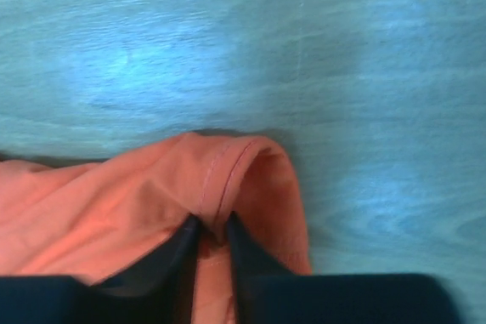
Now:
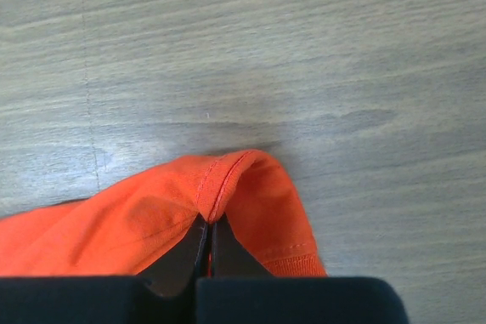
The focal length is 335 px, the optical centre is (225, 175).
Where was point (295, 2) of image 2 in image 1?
out of view
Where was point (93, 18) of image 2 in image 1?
out of view
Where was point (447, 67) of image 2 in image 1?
out of view
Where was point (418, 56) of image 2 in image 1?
out of view
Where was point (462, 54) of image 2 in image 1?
out of view
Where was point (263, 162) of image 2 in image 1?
moved
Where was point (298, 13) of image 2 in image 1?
out of view
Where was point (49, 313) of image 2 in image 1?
on the gripper
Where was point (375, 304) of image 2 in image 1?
on the gripper
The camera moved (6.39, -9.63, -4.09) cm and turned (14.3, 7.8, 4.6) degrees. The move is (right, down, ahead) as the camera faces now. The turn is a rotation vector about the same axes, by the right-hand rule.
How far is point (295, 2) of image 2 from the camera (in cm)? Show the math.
In image 1: out of view, so can't triangulate
Depth ≈ 15.0 cm
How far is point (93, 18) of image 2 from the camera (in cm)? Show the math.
In image 1: out of view, so can't triangulate
Depth ≈ 16.0 cm
